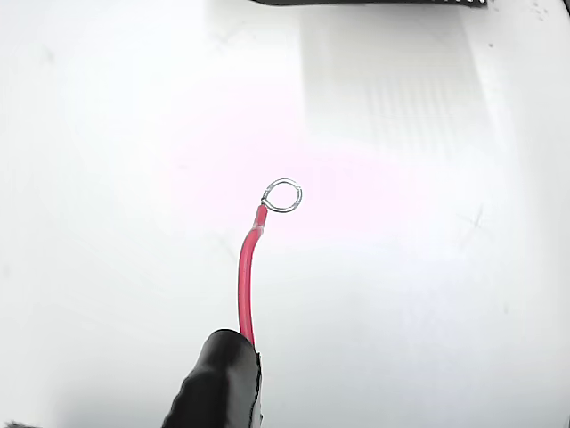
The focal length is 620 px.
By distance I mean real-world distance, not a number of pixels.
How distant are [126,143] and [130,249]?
5.7 centimetres

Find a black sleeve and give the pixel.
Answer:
(217, 382)

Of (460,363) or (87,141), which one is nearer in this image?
(460,363)

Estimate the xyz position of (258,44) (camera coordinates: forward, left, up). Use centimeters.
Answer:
(31.0, 2.2, 9.0)

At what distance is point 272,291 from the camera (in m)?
0.250

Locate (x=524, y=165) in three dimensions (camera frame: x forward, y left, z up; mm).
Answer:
(269, -104, 24)

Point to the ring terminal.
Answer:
(282,194)

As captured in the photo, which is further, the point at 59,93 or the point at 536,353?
the point at 59,93

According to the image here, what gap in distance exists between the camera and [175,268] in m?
0.256

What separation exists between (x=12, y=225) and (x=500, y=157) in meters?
0.237

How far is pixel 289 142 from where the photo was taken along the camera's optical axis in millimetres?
281

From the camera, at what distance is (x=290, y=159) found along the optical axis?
0.277m

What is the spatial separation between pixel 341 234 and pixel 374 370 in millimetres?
60

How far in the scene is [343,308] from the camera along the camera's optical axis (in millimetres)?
245

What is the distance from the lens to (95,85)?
30.6 cm

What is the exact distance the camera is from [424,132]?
0.280 m

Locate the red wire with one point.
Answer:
(247, 283)

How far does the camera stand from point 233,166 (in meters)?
0.278
